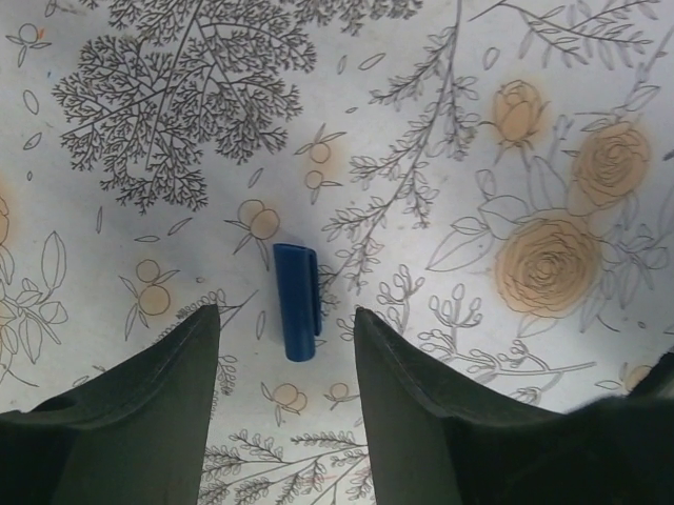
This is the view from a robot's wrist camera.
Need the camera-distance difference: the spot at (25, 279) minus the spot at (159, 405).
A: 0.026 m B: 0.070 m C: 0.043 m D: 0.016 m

B

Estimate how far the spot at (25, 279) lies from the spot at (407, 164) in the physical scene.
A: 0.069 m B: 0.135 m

B

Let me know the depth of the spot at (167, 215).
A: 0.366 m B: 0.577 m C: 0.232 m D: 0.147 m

D

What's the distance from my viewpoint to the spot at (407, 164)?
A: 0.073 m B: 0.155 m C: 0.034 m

B

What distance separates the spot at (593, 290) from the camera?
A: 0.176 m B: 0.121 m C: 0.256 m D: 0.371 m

A

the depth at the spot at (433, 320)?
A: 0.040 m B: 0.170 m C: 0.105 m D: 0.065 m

B

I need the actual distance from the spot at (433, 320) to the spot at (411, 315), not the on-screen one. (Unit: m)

0.009 m.

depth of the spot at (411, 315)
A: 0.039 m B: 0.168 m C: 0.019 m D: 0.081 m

B

